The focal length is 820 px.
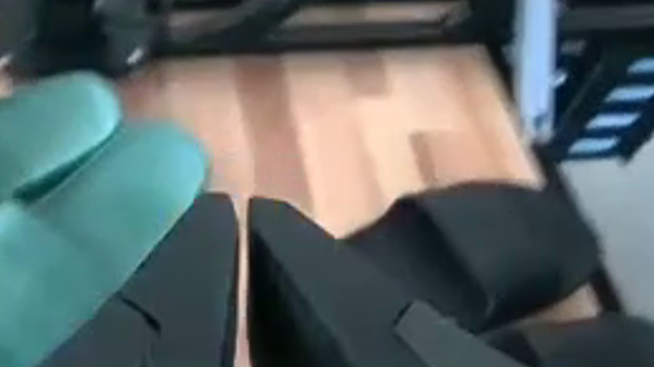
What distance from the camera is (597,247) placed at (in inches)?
24.68

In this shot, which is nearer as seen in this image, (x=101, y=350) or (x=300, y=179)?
(x=101, y=350)

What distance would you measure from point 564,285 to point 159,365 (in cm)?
56.0

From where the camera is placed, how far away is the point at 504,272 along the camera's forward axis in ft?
1.843

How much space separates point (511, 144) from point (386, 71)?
0.120 metres

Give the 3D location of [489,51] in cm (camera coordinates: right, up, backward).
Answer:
(14.3, 12.1, -76.4)

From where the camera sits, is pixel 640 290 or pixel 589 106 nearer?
pixel 589 106

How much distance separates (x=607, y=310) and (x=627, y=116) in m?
0.321

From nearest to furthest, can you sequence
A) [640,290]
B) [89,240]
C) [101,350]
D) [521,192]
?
[101,350] → [89,240] → [521,192] → [640,290]

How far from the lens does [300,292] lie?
0.079 meters

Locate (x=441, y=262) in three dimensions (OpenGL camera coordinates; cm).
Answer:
(7.4, -5.2, -58.4)

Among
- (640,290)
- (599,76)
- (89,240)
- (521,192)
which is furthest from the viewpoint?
(640,290)

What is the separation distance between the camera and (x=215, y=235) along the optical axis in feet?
0.300

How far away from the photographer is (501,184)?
62.9 cm

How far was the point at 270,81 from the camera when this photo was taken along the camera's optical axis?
2.299ft

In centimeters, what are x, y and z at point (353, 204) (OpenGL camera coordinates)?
(1.7, -1.5, -64.8)

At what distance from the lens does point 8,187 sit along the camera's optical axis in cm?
55.9

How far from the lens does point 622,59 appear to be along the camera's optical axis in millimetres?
818

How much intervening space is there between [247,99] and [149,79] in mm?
85

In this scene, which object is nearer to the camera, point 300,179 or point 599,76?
point 300,179

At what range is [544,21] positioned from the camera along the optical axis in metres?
0.711

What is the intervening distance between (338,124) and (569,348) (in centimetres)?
24.9

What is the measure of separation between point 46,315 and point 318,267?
0.447m
